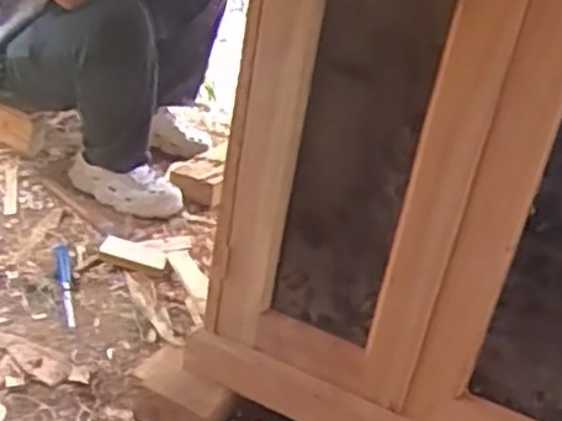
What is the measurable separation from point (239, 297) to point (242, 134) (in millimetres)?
230

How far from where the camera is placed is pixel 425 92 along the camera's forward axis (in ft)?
2.959

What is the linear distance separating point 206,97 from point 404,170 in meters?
1.372

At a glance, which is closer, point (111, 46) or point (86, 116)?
point (111, 46)

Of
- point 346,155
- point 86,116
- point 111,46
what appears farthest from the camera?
point 86,116

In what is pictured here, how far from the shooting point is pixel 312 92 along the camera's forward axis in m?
0.966

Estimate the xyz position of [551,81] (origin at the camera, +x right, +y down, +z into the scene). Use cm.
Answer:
(27.4, -13.1, 82.1)

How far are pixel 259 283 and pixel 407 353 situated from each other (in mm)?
217

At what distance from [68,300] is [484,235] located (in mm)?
742

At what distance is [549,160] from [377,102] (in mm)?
200

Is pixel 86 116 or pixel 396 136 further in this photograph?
pixel 86 116

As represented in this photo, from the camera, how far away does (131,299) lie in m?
1.373

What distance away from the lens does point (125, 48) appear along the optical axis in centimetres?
140.3

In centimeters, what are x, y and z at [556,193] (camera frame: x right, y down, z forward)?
(29.6, -1.8, 86.9)

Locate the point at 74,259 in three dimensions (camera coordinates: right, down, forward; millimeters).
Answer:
(-383, 90, 1470)

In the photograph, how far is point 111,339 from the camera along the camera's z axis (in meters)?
1.259

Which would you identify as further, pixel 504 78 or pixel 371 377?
pixel 371 377

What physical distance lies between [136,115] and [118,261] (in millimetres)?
294

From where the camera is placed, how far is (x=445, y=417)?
103.7cm

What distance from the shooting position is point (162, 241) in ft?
5.067

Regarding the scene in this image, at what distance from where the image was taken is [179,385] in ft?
3.809

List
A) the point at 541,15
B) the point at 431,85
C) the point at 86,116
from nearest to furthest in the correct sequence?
the point at 541,15 → the point at 431,85 → the point at 86,116

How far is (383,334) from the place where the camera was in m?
1.027
